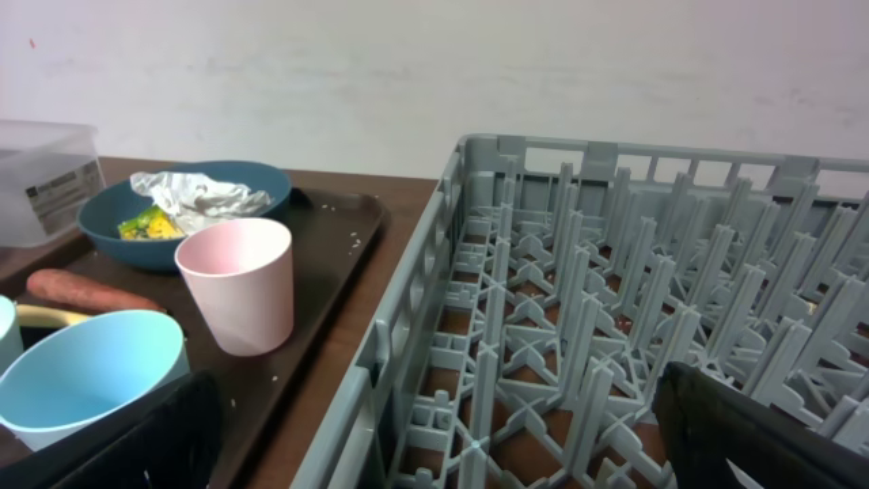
left/right shift for the pink cup (centimetres; use signs: + is right): -15.2
the carrot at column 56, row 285 left or right of hand: left
gripper advance to level with the pink cup (centimetres): 22.8
the carrot camera range (centimetres): 36.2
